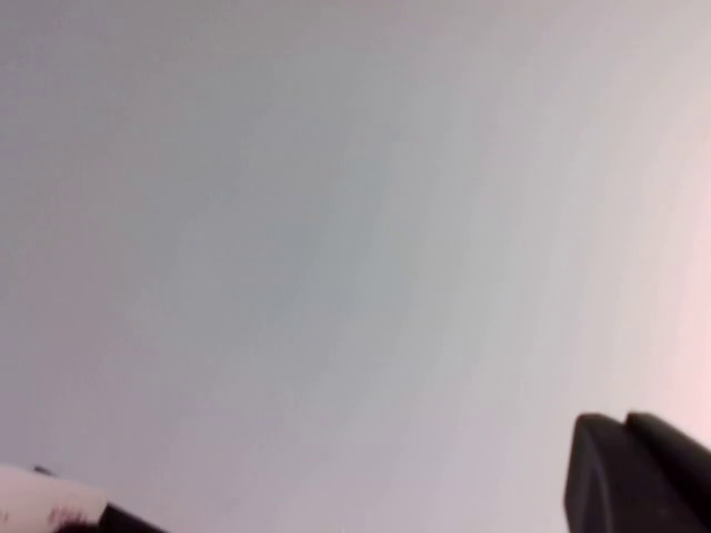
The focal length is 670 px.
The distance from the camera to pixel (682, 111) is 50.4 cm.
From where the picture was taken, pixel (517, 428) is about 50.7 cm away.
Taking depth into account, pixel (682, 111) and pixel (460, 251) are 19.5 cm apart.
